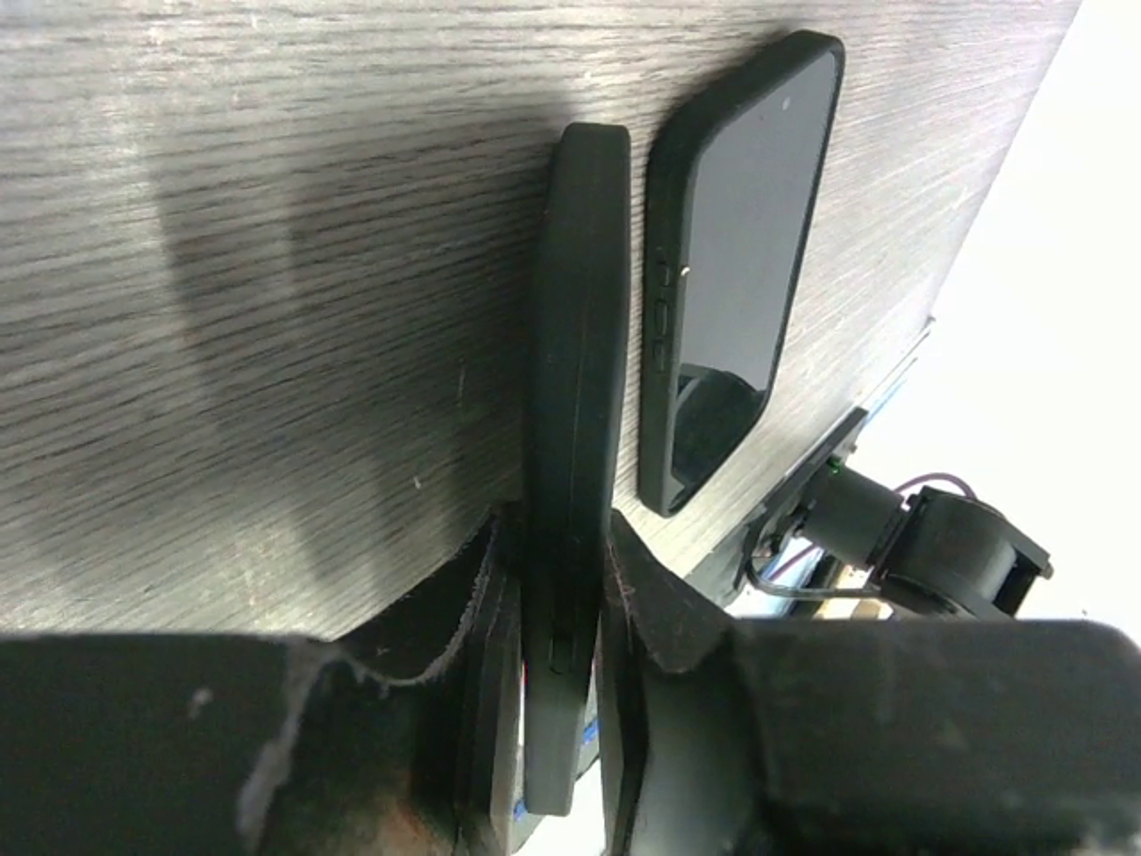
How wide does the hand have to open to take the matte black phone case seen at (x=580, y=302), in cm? 1.3 cm.
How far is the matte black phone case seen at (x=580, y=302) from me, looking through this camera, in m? 0.091 m.
